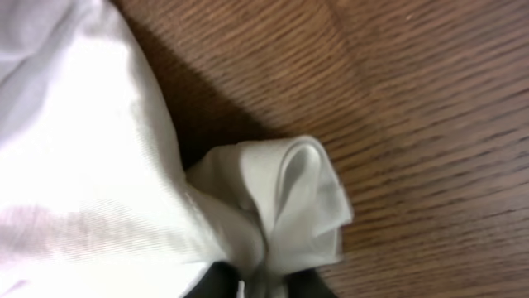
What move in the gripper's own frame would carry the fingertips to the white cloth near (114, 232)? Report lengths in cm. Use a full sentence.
It's 5.3 centimetres to the left, 0.4 centimetres up and 0.3 centimetres forward.

